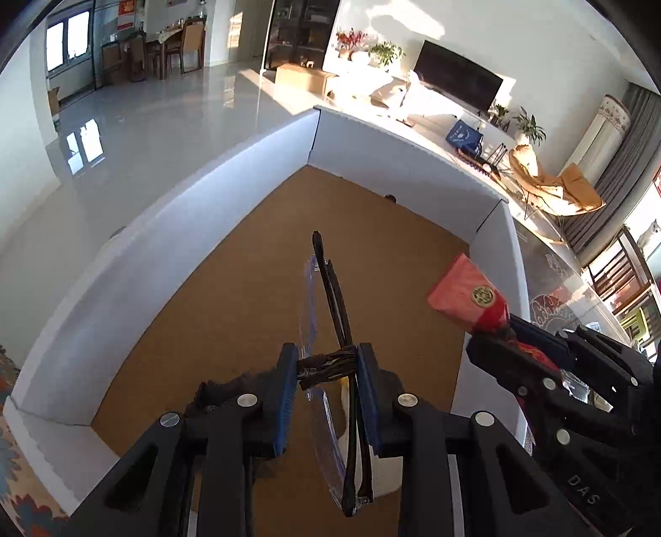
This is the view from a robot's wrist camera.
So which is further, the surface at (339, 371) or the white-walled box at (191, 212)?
The white-walled box at (191, 212)

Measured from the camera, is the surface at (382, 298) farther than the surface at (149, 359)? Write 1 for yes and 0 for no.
1

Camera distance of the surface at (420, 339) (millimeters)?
Around 255 mm

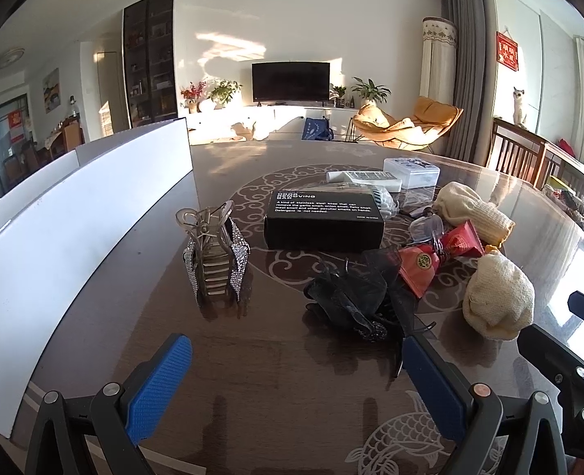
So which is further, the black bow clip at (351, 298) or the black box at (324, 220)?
The black box

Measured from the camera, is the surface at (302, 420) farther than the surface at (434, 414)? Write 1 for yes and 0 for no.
1

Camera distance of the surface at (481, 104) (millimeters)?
Around 1751 mm

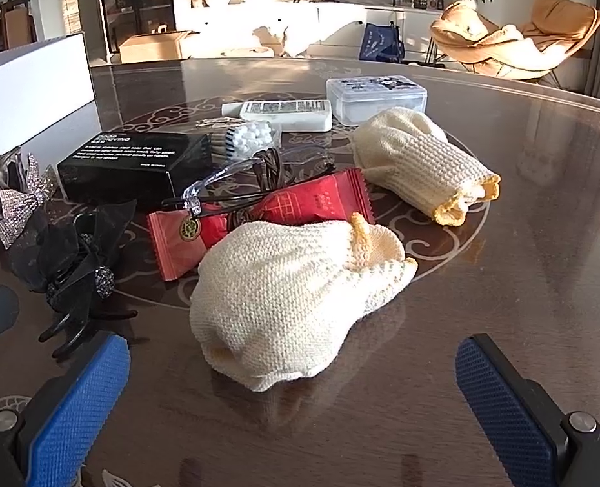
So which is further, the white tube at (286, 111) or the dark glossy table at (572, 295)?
The white tube

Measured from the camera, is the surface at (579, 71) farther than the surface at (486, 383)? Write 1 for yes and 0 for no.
1

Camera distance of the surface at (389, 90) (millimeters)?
Around 395 mm

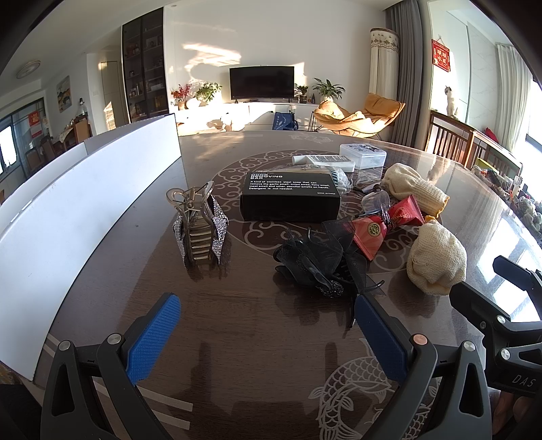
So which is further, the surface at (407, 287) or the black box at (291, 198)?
The black box at (291, 198)

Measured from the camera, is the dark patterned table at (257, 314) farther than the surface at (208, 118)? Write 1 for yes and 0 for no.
0

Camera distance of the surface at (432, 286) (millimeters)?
Around 137 mm

